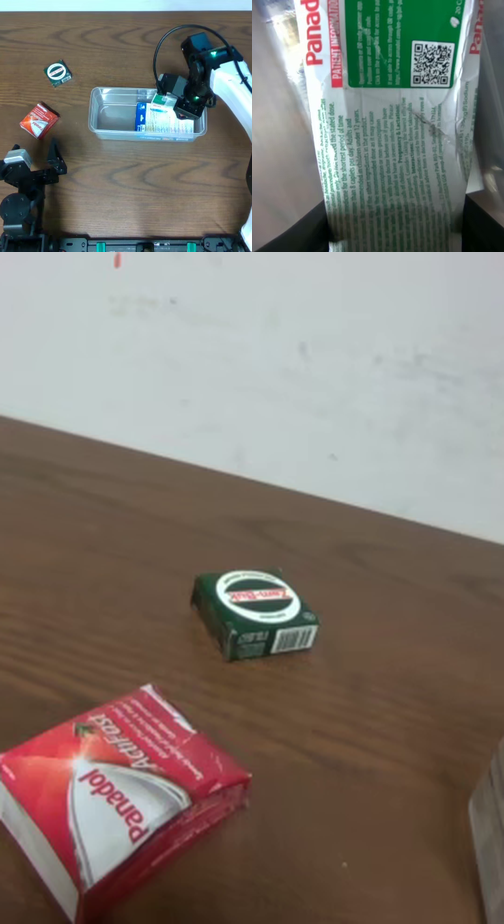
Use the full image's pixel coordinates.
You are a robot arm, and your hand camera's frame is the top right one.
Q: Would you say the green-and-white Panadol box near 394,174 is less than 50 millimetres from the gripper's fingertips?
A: Yes.
